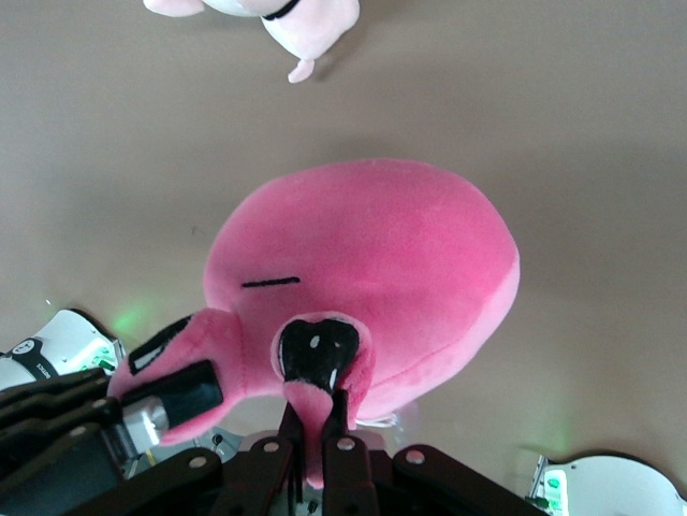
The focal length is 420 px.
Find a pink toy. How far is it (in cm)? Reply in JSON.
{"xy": [361, 278], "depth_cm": 17.5}
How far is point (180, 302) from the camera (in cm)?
77.6
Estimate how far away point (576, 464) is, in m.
0.590
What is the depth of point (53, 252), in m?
0.850
